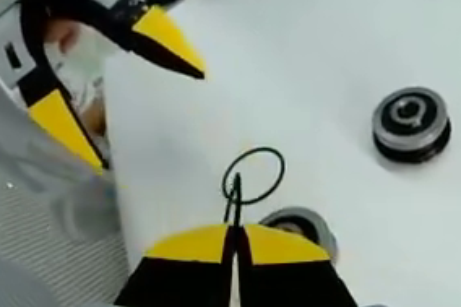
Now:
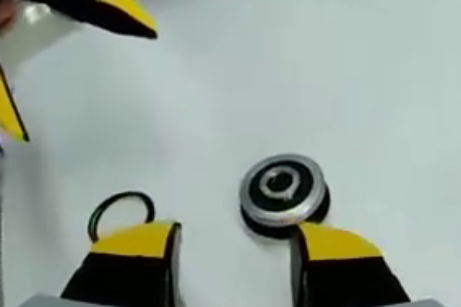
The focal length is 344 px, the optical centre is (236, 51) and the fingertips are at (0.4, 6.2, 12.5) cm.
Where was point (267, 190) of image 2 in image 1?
[397, 118]
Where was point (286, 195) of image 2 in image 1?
[415, 121]
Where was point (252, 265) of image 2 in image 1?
[389, 191]
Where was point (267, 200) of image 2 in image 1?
[398, 126]
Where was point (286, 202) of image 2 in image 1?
[415, 127]
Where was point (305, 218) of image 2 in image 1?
[431, 144]
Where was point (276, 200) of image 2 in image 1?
[407, 126]
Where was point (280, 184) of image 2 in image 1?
[408, 111]
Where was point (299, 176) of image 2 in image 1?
[425, 104]
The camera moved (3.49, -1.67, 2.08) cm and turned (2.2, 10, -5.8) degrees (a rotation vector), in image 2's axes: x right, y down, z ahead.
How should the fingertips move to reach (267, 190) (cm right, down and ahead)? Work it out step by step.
Match in image 1: (397, 118)
Lens distortion: too large to triangulate
Depth ≈ 14.8 cm
Right of the camera ≈ 1.4 cm
Down from the camera ≈ 6.4 cm
Offset = (right, down, depth) - fingertips = (1.4, 6.4, 14.8) - (0.4, 6.2, 12.5) = (1.0, 0.2, 2.3) cm
Between the fingers? no
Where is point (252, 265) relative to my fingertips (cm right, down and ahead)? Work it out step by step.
Match in image 1: (389, 191)
Lens distortion: too large to triangulate
Depth ≈ 13.7 cm
Right of the camera ≈ 0.8 cm
Down from the camera ≈ 9.9 cm
Offset = (right, down, depth) - fingertips = (0.8, 9.9, 13.7) - (0.4, 6.2, 12.5) = (0.4, 3.7, 1.2) cm
Between the fingers? no
